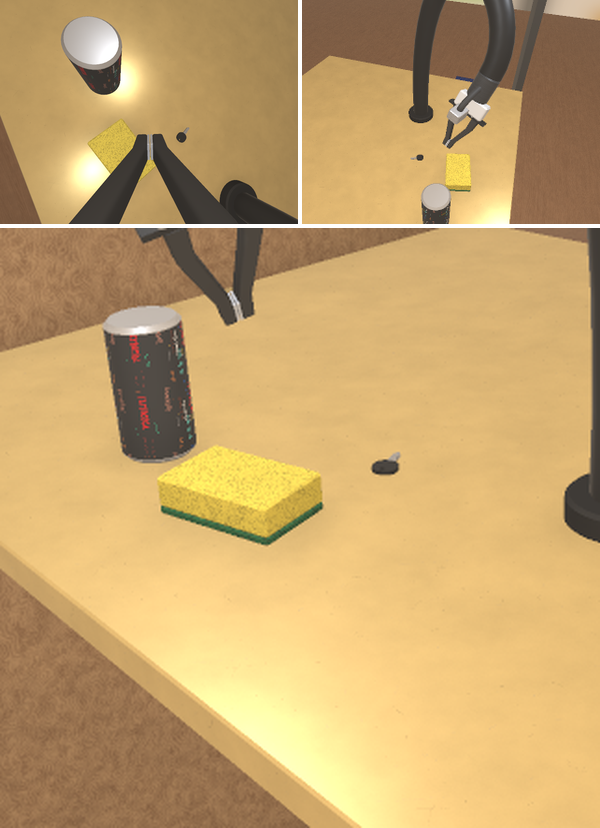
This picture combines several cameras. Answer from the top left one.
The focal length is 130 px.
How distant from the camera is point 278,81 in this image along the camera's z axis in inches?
15.11

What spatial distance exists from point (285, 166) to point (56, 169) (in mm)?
557

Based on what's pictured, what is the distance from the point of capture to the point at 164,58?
0.300 metres

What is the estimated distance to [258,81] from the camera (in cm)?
36.4

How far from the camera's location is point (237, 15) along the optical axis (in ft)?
1.234

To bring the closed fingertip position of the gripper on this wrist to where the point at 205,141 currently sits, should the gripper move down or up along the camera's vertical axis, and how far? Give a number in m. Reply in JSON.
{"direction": "down", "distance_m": 0.041}

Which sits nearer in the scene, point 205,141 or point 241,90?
point 205,141

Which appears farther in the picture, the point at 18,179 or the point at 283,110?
the point at 18,179

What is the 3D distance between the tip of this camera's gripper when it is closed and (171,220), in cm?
24.3

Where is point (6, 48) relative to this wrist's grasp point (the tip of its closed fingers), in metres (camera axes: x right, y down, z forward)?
(-0.257, -0.141, 0.107)

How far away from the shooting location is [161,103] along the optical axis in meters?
0.285

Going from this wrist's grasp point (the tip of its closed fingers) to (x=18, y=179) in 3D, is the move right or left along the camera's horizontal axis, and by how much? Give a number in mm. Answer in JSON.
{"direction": "left", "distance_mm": 975}

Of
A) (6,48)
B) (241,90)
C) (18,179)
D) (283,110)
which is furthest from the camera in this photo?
(18,179)

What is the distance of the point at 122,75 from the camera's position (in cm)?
27.2

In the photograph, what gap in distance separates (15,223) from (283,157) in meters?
1.595

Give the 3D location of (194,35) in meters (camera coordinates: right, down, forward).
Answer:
(0.118, -0.200, 0.330)

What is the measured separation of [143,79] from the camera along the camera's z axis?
0.923 feet

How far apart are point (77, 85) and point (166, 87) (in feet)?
0.616

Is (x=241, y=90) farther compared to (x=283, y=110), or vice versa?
(x=283, y=110)

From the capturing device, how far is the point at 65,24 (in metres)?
0.256

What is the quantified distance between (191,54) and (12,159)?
1388 millimetres

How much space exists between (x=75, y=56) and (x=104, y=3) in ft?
0.759

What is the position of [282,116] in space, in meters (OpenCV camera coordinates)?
(0.391, 0.012, 0.370)

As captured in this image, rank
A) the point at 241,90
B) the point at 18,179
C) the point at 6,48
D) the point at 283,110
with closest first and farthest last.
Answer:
1. the point at 6,48
2. the point at 241,90
3. the point at 283,110
4. the point at 18,179

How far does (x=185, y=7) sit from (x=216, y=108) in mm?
278

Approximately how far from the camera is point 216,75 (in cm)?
33.1

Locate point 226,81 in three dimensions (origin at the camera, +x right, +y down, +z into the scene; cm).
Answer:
(20.5, -8.1, 33.6)
